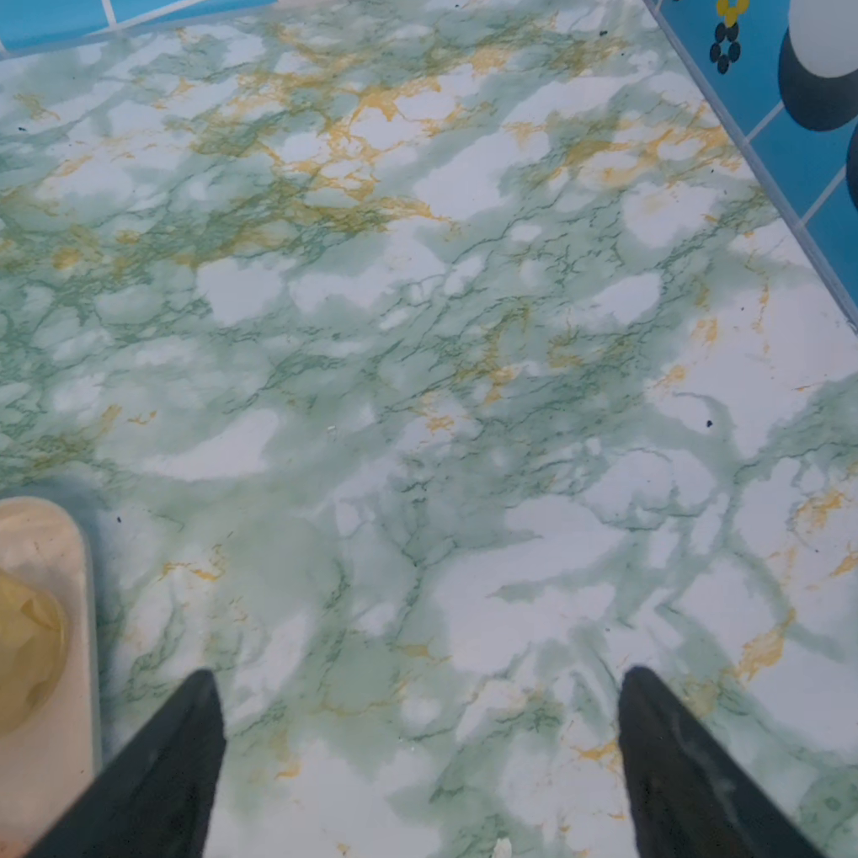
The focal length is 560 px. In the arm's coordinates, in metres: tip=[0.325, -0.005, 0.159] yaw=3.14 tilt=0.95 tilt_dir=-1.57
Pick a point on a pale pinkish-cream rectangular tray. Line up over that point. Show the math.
Pale pinkish-cream rectangular tray: pixel (37, 530)
Where the gripper would land: (413, 696)
Gap right in the image ≈ -0.167 m
Gap up in the image ≈ 0.062 m
Image right, in the arm's axes = (cos(yaw), sin(yaw)) = (cos(3.14), sin(3.14)) = (-1.000, 0.002)
Image up, in the arm's axes = (-sin(yaw), cos(yaw)) = (-0.002, -1.000)
Move = gap right × image right + gap up × image up = -0.167 × (-1.000, 0.002) + 0.062 × (-0.002, -1.000) = (0.167, -0.062) m
Goal = tip + move = (0.325, -0.005) + (0.167, -0.062) = (0.492, -0.067) m
Distance to move = √(0.167² + (-0.062)²) = 0.178 m
Already lined up (within 0.02 m)? 0.178 ≥ 0.02, so no
